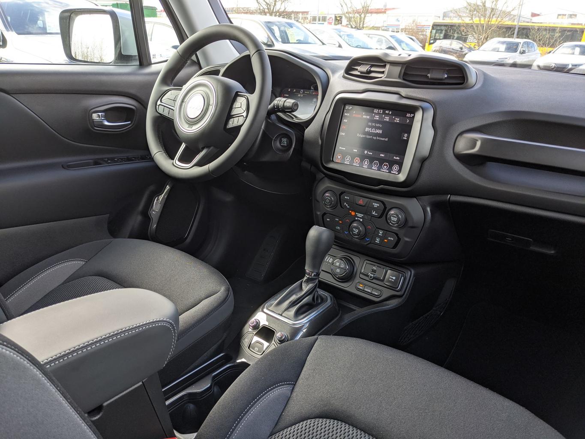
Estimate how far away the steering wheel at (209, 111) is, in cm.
107.3
